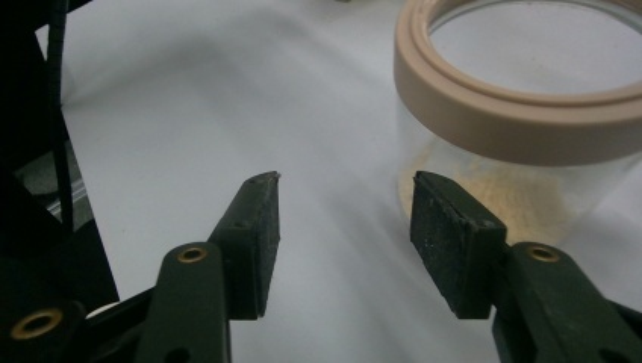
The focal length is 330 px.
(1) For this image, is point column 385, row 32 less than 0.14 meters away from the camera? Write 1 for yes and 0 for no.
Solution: 0
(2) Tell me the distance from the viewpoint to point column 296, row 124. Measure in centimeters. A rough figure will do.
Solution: 22 centimeters
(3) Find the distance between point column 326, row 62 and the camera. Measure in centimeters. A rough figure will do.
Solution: 25 centimeters
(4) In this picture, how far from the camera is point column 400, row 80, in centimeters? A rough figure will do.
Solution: 10 centimeters
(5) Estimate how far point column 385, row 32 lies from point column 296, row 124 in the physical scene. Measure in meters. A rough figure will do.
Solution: 0.11 meters
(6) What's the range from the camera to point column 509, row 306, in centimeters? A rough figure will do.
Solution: 6 centimeters
